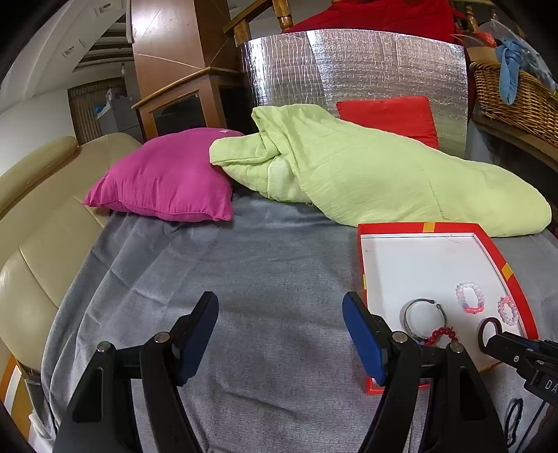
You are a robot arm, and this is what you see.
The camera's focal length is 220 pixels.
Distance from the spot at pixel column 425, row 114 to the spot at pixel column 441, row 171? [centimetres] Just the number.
56.5
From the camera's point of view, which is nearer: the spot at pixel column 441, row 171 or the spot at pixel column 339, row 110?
spot at pixel column 441, row 171
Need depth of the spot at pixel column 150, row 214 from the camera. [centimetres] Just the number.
43.7
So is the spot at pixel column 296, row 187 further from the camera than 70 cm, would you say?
Nope.
